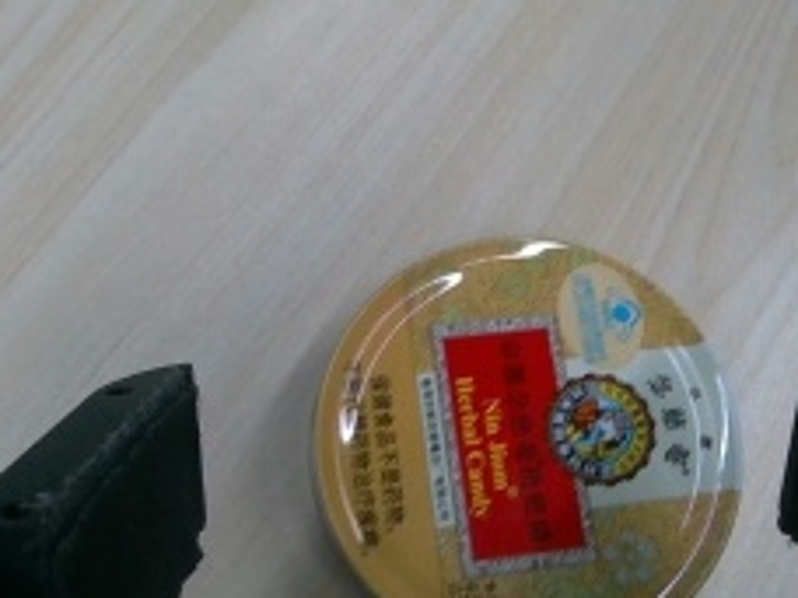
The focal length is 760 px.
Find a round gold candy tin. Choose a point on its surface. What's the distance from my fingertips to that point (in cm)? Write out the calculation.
Where the fingertips would meet: at (492, 411), depth ≈ 11.4 cm
Round gold candy tin: at (526, 445), depth ≈ 12.3 cm
Forward = object depth − fingertip depth = 12.3 − 11.4 = 0.9 cm
Right of the fingertips ≈ 0.6 cm
Down from the fingertips ≈ 0.6 cm
Total distance = √(forward² + right² + down²) = √(0.9² + 0.6² + 0.6²) = 1.2 cm
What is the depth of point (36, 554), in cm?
6.2
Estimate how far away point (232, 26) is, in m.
0.17
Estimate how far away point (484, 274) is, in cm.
13.0
